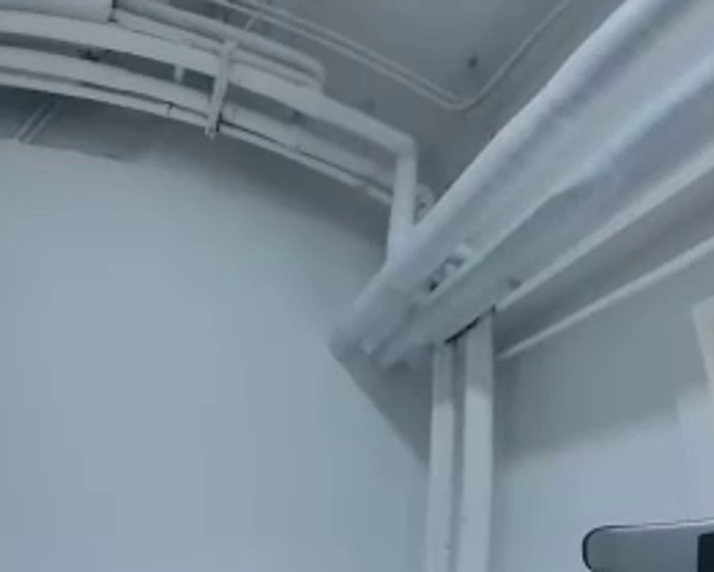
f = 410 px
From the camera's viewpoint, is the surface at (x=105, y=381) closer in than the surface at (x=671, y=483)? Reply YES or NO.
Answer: NO
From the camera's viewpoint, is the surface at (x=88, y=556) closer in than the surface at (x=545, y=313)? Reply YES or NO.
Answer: YES
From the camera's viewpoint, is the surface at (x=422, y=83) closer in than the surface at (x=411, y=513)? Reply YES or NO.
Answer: NO
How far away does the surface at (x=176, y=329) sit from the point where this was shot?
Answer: 1.48 m
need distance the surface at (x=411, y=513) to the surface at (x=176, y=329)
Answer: 1.17 m
